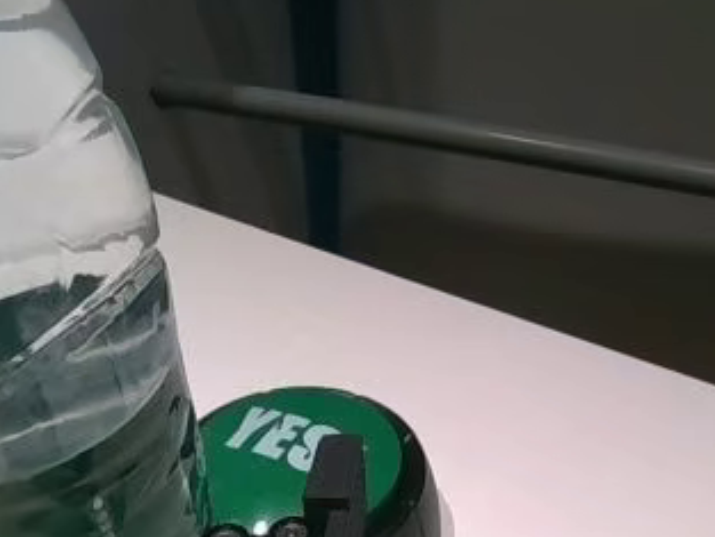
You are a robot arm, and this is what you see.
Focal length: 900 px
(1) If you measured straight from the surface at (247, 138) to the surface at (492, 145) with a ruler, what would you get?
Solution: 25.0 centimetres or so.
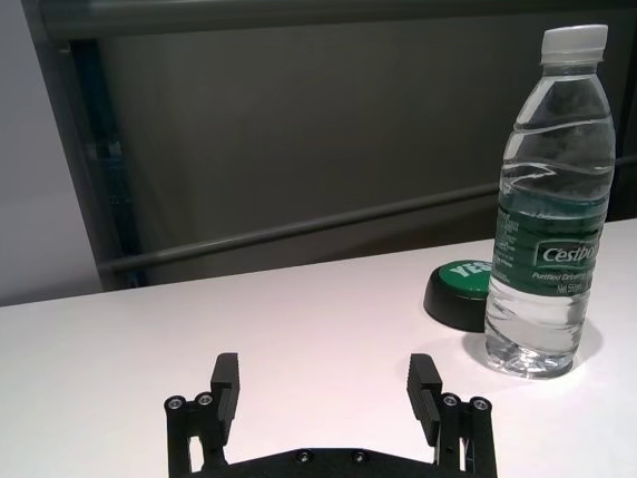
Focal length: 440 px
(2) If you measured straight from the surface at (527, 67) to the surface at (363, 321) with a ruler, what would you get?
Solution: 93.9 centimetres or so.
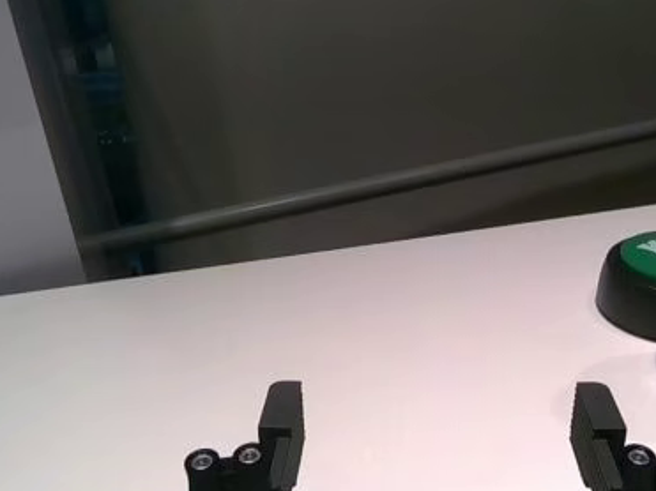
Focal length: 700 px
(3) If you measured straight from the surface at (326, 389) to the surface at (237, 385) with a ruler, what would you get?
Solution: 5.0 centimetres or so.
